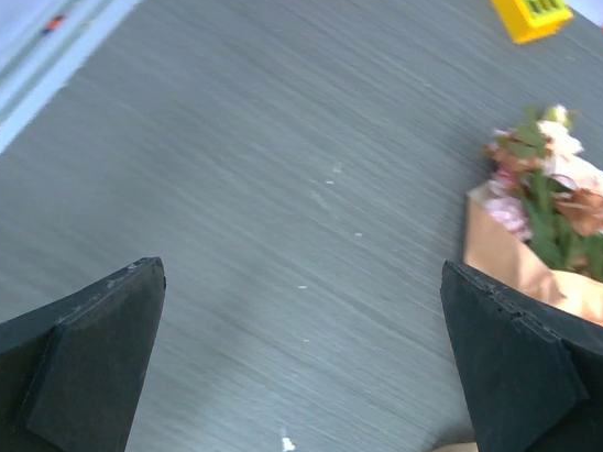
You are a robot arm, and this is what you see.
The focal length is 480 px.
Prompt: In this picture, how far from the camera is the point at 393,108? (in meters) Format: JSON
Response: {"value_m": 0.481}

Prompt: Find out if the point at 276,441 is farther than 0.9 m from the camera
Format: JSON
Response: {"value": false}

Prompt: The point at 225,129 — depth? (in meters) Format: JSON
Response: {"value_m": 0.434}

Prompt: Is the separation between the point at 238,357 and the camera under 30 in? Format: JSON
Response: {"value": true}

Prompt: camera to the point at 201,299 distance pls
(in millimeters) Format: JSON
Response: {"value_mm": 393}

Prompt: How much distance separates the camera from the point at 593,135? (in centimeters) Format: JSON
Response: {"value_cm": 53.5}

